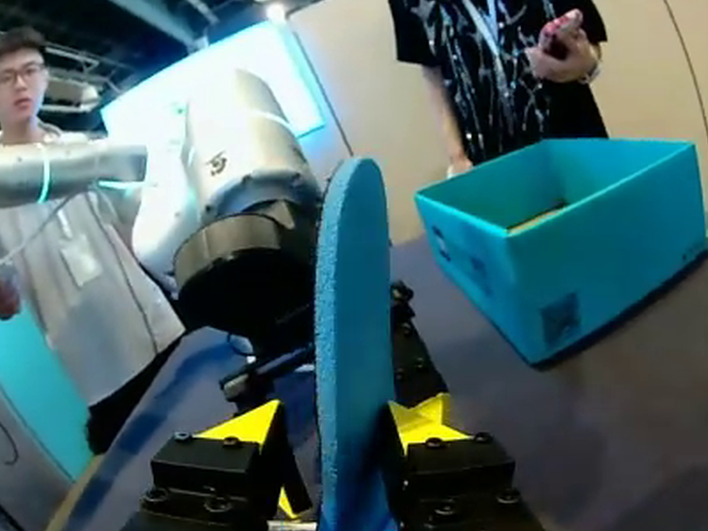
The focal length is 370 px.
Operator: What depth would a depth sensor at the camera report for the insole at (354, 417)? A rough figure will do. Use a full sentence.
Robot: Seen from the camera, the insole at (354, 417) lies at a depth of 4 inches.
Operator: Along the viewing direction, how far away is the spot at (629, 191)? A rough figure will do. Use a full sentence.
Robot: The estimated depth of the spot at (629, 191) from the camera is 11 inches.
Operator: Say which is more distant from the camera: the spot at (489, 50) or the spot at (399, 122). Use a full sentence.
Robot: In terms of distance to the camera, between the spot at (489, 50) and the spot at (399, 122) the larger belongs to the spot at (399, 122).
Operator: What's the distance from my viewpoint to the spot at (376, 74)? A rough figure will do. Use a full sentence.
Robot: The spot at (376, 74) appears at a camera distance of 70 inches.
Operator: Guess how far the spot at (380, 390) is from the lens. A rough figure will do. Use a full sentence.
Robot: The estimated depth of the spot at (380, 390) from the camera is 4 inches.
